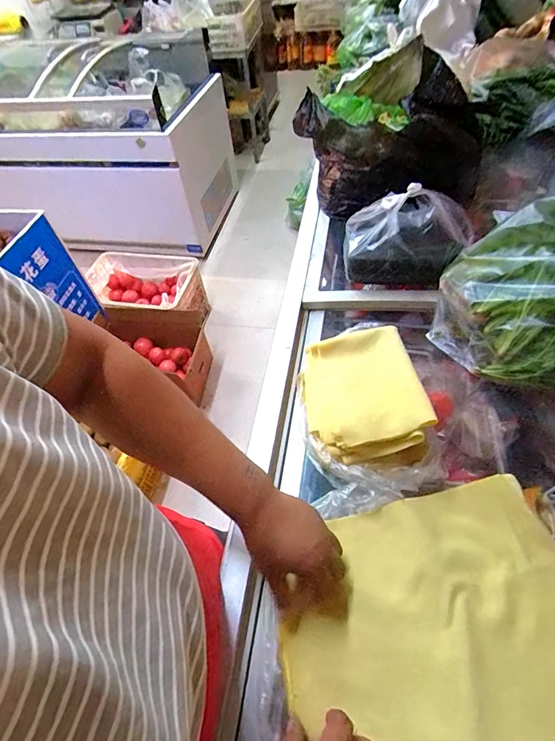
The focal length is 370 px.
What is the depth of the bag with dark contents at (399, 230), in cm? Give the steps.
Edge pixels: (343, 238), (473, 237)
Real span ≈ 23.8 cm
Span in pixels = √((473 − 343)² + (238 − 237)²) = 130 px
Depth = focal length × real span ÷ span in pixels = 370 × 23.8 ÷ 130 = 67.7 cm
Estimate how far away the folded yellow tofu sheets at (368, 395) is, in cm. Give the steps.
Edge pixels: (368, 328), (368, 464)
Real span ≈ 20.2 cm
Span in pixels = 464 − 328 = 136 px
Depth = focal length × real span ÷ span in pixels = 370 × 20.2 ÷ 136 = 55.0 cm
